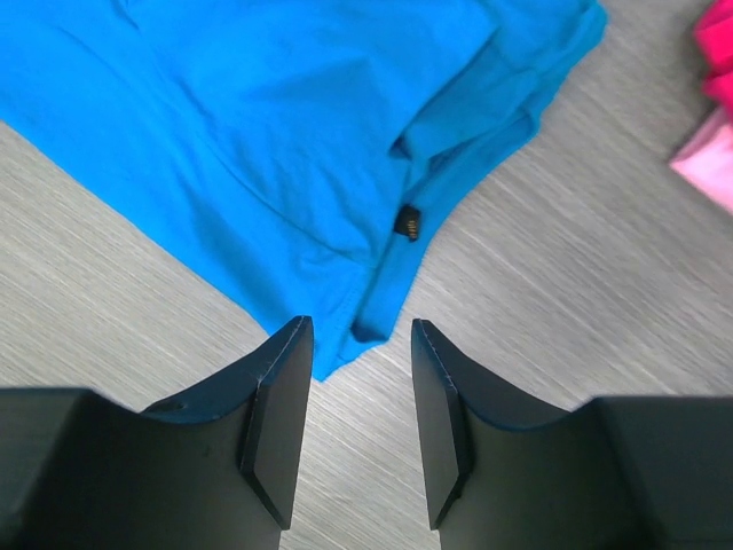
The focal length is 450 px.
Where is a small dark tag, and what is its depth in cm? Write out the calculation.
Location: (403, 221)
Opposite edges: (405, 235), (410, 206)
Span in pixels = √((410 - 405)² + (235 - 206)²) = 29 px
Physical span ≈ 1.6 cm
Distance = focal length · physical span / span in pixels = 450 · 1.6 / 29 = 24.8 cm
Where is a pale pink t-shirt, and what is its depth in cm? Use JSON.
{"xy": [704, 155], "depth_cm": 22.6}
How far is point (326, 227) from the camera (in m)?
0.245
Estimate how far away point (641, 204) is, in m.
0.251
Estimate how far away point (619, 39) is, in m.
0.232
